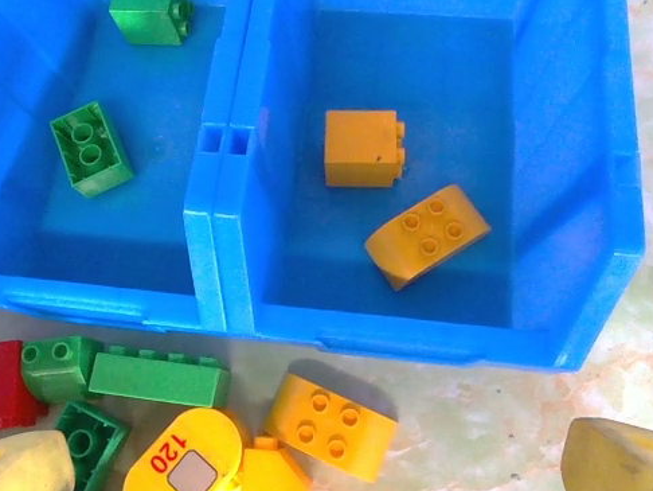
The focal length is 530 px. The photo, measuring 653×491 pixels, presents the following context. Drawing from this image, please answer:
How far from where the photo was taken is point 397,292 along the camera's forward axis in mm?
291

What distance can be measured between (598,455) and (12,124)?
1.009 ft

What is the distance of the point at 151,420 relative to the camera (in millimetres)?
278

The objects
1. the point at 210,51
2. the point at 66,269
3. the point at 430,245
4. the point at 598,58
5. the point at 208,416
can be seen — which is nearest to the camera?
the point at 598,58

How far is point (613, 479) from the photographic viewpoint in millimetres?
81

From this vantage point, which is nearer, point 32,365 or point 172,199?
point 32,365

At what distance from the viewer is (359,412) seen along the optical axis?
257mm

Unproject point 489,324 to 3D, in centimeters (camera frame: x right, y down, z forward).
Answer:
(8.7, 4.3, 28.4)

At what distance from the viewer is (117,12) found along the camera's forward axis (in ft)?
1.053

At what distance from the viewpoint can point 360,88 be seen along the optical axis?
13.03 inches

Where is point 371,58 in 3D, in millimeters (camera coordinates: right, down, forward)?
(29, -120, 337)

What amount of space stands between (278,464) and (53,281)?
0.454 feet

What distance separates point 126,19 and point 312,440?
0.904ft

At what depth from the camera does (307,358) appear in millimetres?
286

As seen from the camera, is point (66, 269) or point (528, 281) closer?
point (528, 281)

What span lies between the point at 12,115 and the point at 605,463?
0.310m

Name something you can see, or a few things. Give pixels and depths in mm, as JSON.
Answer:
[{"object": "tray", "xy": [410, 335], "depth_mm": 232}]

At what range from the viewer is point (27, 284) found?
0.808 feet
